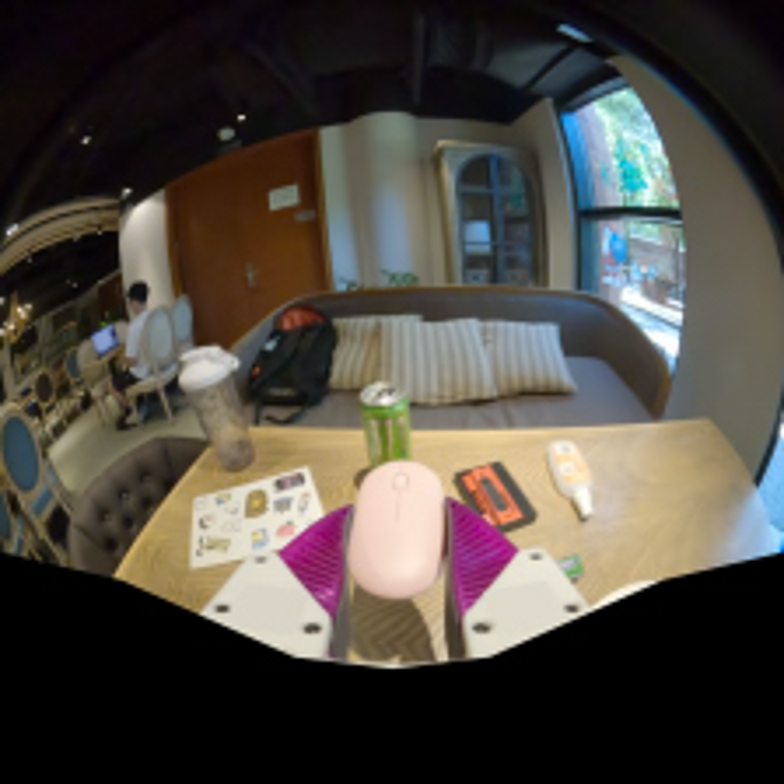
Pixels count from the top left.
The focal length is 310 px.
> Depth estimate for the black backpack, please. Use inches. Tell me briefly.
Maybe 48.0 in.
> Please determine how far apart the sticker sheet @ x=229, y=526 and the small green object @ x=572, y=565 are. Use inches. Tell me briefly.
Approximately 17.5 in.
